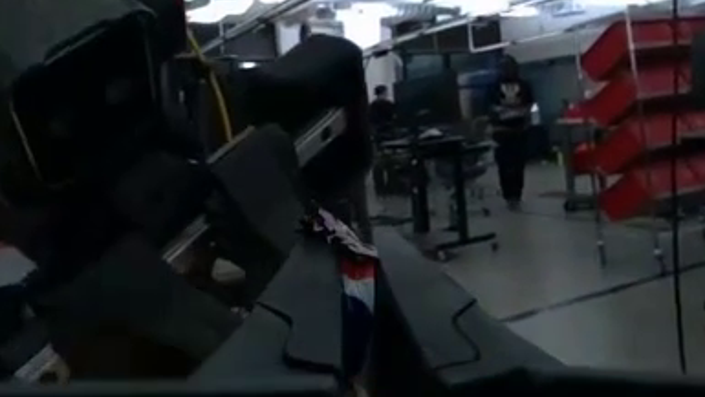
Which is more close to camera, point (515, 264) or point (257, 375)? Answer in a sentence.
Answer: That would be point (257, 375).
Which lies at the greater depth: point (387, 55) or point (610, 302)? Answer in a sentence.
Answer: Point (387, 55) is further.
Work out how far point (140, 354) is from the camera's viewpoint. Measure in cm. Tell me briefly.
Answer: 15 centimeters, roughly.
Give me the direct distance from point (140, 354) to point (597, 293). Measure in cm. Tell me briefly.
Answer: Estimated: 385 centimeters.
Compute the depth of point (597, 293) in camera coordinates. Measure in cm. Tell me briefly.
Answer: Approximately 368 centimeters.
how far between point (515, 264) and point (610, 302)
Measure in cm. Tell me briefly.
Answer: Roughly 84 centimeters.
